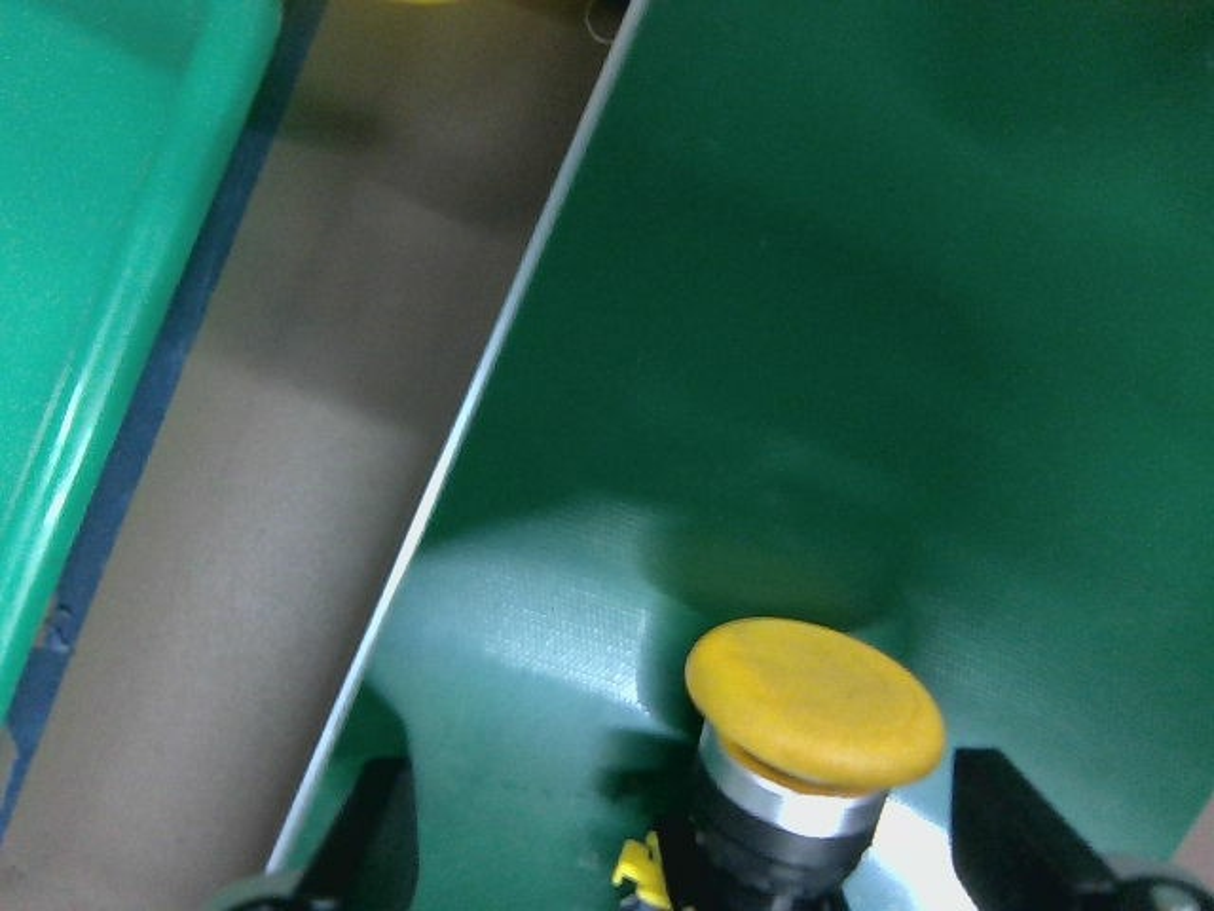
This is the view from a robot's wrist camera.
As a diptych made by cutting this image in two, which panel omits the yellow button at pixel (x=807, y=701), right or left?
left
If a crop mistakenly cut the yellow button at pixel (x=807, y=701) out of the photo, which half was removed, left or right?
right
